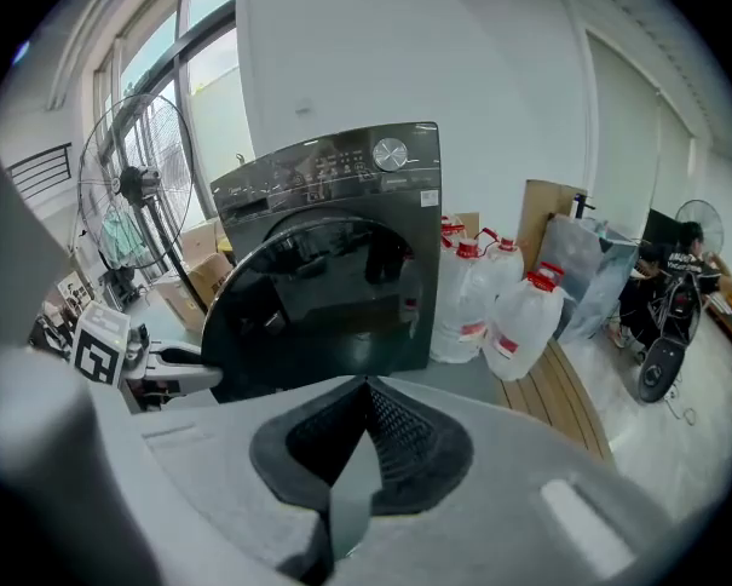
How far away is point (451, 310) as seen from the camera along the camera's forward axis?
1.893 ft

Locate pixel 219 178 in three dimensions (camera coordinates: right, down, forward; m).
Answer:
(-0.390, -0.297, 0.358)

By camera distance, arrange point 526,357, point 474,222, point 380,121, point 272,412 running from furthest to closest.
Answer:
point 474,222
point 380,121
point 526,357
point 272,412

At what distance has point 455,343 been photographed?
664 mm

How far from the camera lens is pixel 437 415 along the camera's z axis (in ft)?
0.213

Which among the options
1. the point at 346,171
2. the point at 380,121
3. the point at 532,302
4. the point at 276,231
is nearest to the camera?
the point at 346,171

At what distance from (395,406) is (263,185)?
1.573 ft

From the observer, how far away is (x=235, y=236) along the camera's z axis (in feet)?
1.491

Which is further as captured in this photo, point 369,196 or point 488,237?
point 488,237

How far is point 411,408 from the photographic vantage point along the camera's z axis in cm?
7.2

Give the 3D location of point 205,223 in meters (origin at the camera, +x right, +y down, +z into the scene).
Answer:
(-1.262, -0.530, 1.107)

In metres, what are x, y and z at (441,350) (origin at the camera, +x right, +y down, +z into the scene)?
(0.310, 0.241, 0.711)

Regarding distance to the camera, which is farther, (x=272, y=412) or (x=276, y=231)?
(x=276, y=231)

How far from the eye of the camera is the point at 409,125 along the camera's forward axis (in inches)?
10.47

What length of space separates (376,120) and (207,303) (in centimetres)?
152.5

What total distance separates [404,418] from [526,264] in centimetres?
161.5

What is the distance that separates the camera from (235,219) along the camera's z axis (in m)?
0.420

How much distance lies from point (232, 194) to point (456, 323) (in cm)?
79.5

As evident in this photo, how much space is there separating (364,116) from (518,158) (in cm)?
94.2

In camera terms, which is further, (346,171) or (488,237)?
(488,237)

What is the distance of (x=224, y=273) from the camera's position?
3.835 ft

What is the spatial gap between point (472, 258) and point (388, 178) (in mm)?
388

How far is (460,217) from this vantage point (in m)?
1.008
